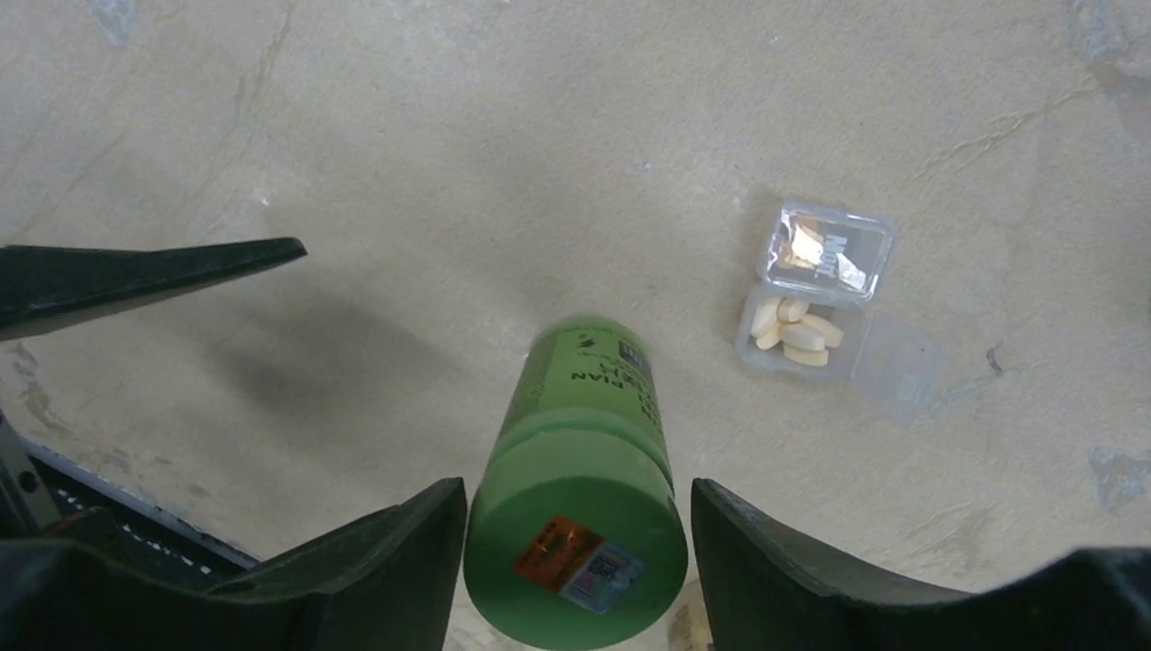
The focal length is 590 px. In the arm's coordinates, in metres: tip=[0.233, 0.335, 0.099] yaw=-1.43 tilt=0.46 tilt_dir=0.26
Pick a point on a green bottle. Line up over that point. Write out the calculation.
Green bottle: pixel (577, 545)
Where the gripper would land: (576, 478)
Offset right in the picture ≈ 0.002 m
Offset up in the picture ≈ 0.001 m
Picture right, in the arm's axes = (cos(yaw), sin(yaw)) = (cos(-1.43), sin(-1.43)) = (0.140, -0.990)
Picture up, in the arm's axes = (-sin(yaw), cos(yaw)) = (0.990, 0.140)
Move = offset right × picture right + offset up × picture up = 0.002 × (0.140, -0.990) + 0.001 × (0.990, 0.140) = (0.001, -0.002) m
Target = tip + move = (0.233, 0.335) + (0.001, -0.002) = (0.234, 0.333) m
Length of the move = √(0.001² + (-0.002)²) = 0.002 m
Lined up before the move (within 0.02 m)? 0.002 < 0.02, so yes
